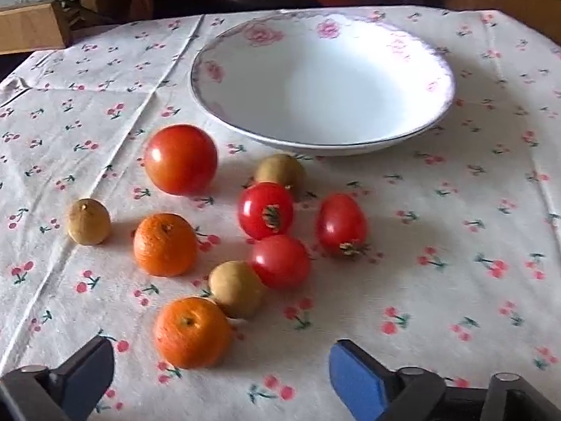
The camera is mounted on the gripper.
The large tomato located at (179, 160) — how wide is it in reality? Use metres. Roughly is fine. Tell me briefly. I'd say 0.04 meters.
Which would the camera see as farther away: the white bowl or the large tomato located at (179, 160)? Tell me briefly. That would be the white bowl.
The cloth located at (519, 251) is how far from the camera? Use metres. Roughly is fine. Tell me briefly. I'd estimate 0.21 meters.
